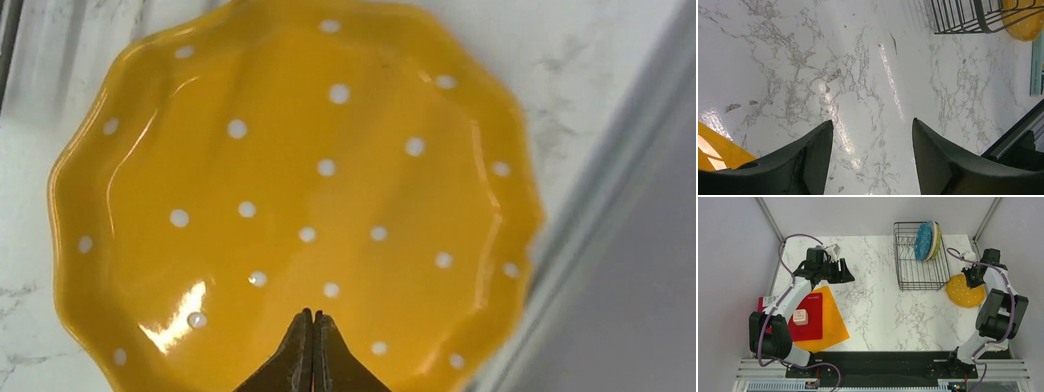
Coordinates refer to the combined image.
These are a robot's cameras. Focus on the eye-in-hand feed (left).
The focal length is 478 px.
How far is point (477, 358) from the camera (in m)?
0.221
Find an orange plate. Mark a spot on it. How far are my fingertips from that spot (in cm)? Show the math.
Where the fingertips would meet: pixel (314, 330), depth ≈ 14.9 cm
Orange plate: pixel (298, 177), depth ≈ 19.2 cm
Ahead = object depth − fingertip depth = 19.2 − 14.9 = 4.3 cm
Right of the fingertips ≈ -0.7 cm
Down from the fingertips ≈ -5.6 cm
Distance = √(ahead² + right² + down²) = √(4.3² + (-0.7)² + (-5.6)²) = 7.1 cm
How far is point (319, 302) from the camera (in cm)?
21.3
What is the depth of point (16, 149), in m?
0.180
